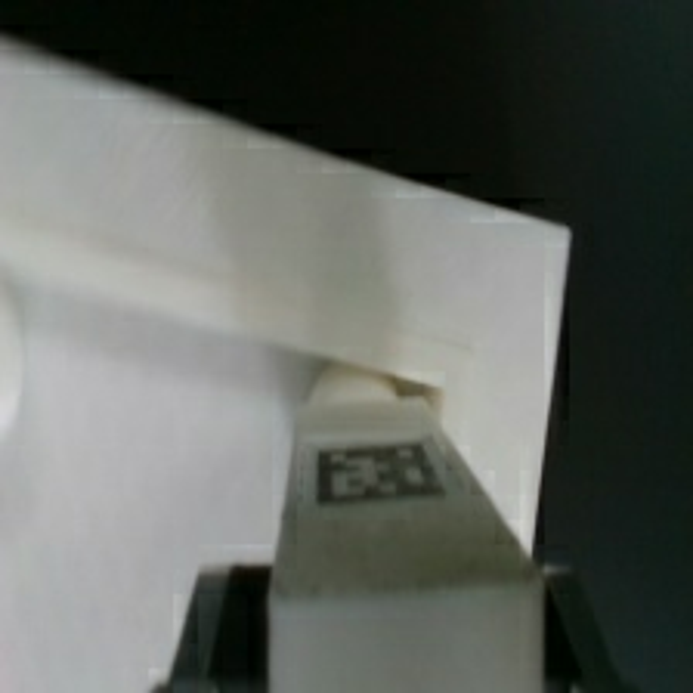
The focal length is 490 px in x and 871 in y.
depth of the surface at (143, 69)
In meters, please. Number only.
0.139
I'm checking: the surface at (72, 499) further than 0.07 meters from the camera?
Yes
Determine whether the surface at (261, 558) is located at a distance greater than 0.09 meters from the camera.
Yes
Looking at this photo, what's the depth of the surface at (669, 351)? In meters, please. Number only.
0.152
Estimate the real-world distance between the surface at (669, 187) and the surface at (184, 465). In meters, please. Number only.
0.154
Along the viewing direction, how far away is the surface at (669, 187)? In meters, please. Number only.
0.147
